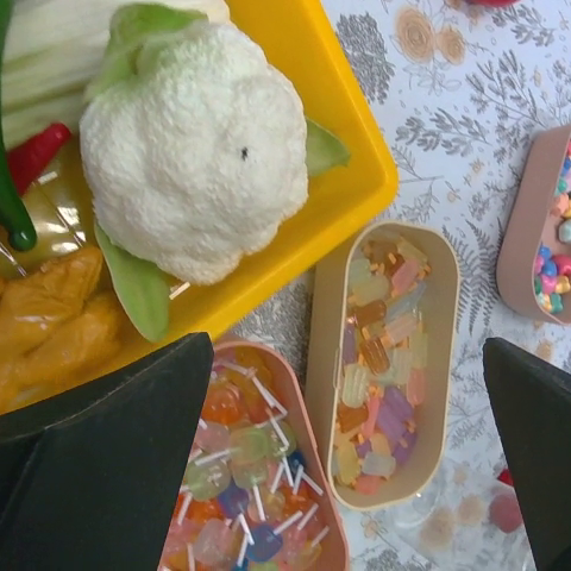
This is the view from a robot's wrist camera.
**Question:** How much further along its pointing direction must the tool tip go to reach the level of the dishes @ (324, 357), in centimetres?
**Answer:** 7.3 centimetres

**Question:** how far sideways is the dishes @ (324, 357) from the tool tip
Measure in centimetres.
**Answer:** left 1.5 centimetres

